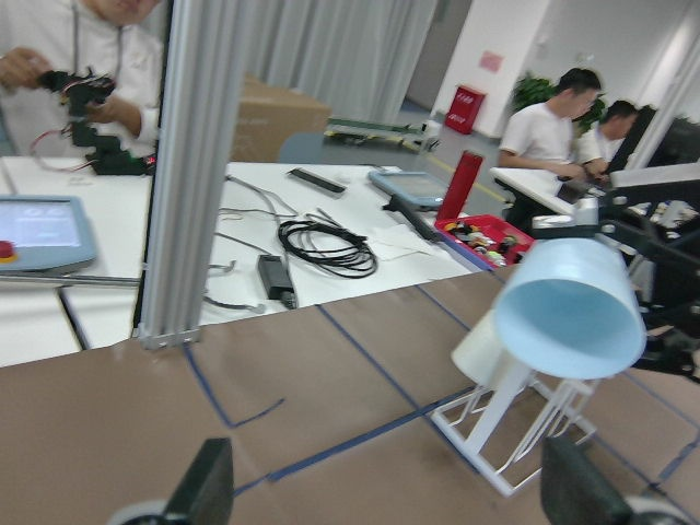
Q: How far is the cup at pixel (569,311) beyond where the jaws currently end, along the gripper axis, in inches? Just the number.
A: 8.6
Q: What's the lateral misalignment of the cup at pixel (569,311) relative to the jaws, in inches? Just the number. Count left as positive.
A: -5.8
